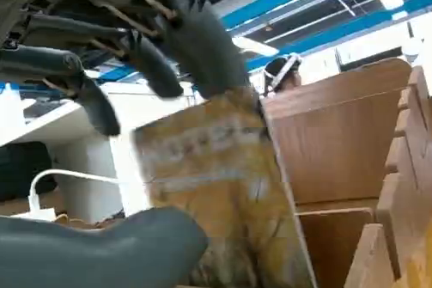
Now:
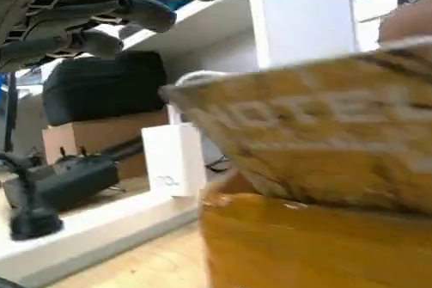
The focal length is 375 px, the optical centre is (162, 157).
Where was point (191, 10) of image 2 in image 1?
[59, 111]
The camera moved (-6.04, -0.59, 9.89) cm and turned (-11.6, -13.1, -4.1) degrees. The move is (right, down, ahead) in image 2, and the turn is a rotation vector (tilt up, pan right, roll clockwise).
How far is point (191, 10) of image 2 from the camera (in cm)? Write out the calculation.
Match in image 1: (59, 111)
Lens distortion: small
Without the rotation = (59, 111) rotated by (11.6, 13.1, 4.1) degrees = (151, 29)
Shift in x = 151 - 191 = -40 px
Pixels from centre = 151 - 162 = -11 px
Depth = (focal length × move right - pixels from centre × move ahead) / shift = (375 × (-6.04) - (-11) × 9.89) / (-40) = (-2265 - (-108.79)) / (-40) = -2156.21 / (-40) = 53.9 cm
